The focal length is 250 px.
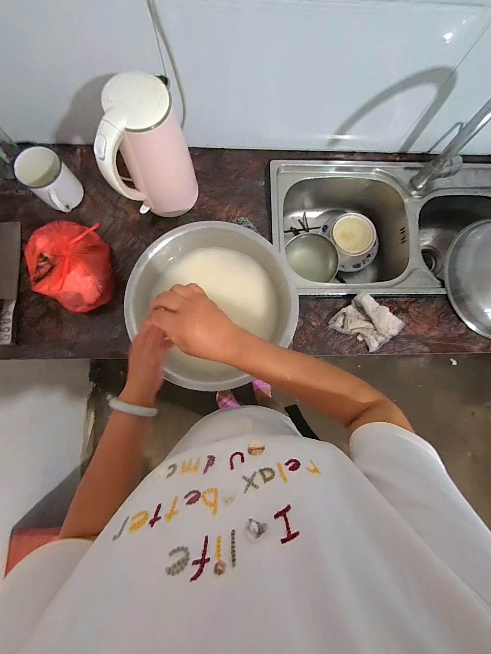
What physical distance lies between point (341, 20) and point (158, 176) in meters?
0.53

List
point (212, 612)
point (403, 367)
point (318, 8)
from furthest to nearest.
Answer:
point (403, 367), point (318, 8), point (212, 612)

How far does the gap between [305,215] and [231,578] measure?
915 millimetres

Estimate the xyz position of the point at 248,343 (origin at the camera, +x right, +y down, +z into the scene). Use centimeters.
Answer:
(0.4, 2.2, 35.1)

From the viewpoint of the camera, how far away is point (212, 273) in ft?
1.98

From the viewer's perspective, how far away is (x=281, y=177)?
0.69m

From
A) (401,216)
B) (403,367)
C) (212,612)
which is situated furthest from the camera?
(403,367)

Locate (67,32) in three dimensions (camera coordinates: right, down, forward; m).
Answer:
(-0.371, -0.613, 0.512)

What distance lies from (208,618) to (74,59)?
94.3 cm

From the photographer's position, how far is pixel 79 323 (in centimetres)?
60.4

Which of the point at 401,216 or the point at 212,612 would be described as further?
the point at 401,216

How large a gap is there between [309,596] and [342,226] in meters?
0.85

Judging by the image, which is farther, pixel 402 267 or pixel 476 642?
pixel 402 267

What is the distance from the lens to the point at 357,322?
2.054 ft

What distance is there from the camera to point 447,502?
0.21 meters

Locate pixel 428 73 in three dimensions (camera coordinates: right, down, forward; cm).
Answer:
(39.1, -54.4, 52.9)

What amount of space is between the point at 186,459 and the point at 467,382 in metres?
1.73

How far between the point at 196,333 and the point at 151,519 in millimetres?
198

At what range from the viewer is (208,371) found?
61.0 cm

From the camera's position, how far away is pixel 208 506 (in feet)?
0.78

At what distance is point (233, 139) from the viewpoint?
2.199 feet

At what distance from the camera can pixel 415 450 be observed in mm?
265
